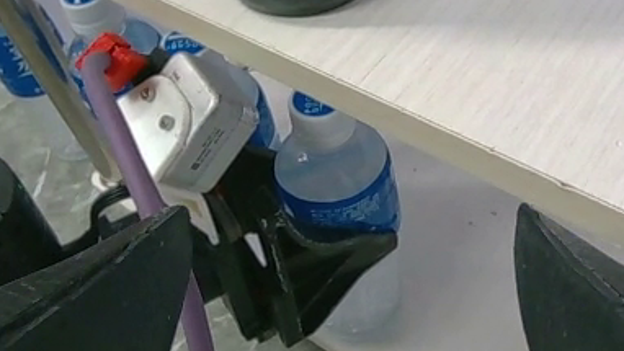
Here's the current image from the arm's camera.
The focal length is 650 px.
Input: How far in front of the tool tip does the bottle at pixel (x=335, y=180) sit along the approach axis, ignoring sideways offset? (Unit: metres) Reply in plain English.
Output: The forward distance from the fingertips along the gripper's pointing direction to the bottle at pixel (x=335, y=180) is 0.109 metres.
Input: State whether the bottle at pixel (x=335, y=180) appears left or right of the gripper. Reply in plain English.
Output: To bring the tool in line with the bottle at pixel (x=335, y=180), nudge it left.
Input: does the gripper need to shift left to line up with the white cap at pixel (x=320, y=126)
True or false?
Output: True.
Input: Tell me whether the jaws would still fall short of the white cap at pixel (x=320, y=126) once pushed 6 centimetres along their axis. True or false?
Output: True.
